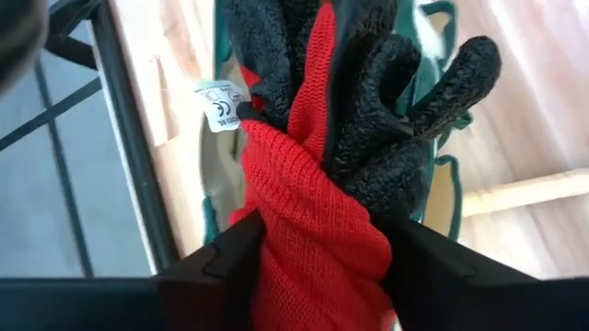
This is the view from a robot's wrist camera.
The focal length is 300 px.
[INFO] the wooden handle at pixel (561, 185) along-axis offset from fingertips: 4 inches
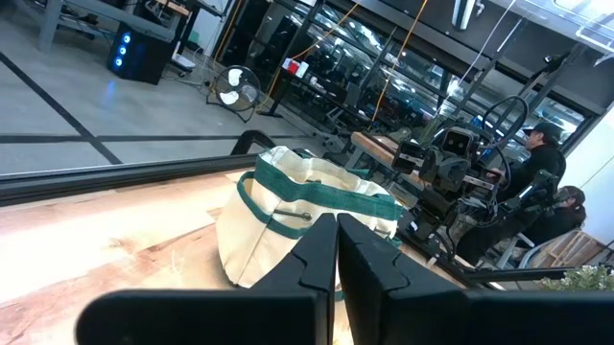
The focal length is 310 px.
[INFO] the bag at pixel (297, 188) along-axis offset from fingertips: 7 inches
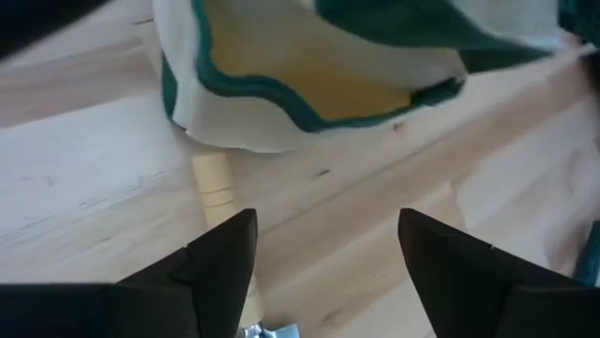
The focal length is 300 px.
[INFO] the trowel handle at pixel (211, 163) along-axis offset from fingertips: 3 inches
